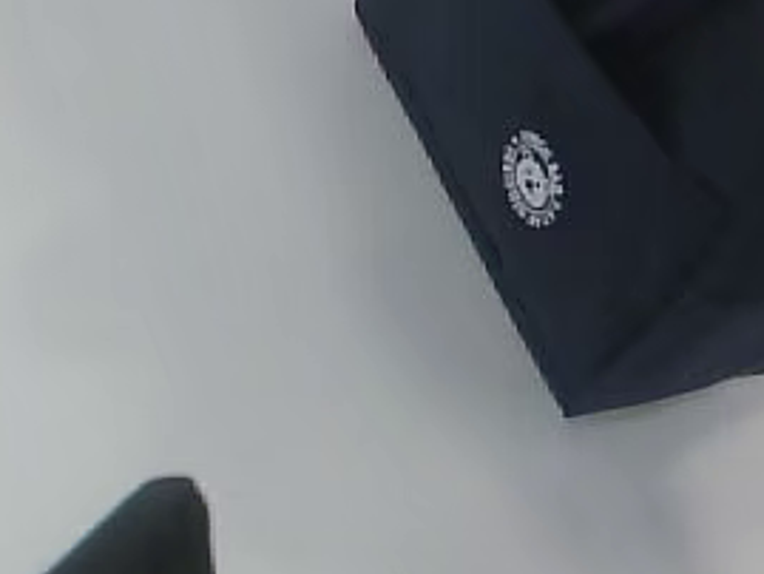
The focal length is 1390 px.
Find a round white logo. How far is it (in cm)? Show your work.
Pixel: (535, 174)
Edges: (517, 133), (547, 225)
Size in the image = √((547 - 517)² + (225 - 133)²) = 97 px
Real size ≈ 3.4 cm
Depth = focal length × real size / size in the image = 1390 × 3.4 / 97 = 48.7 cm
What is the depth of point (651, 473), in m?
0.506
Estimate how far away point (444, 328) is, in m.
0.514
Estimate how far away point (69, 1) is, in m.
0.552
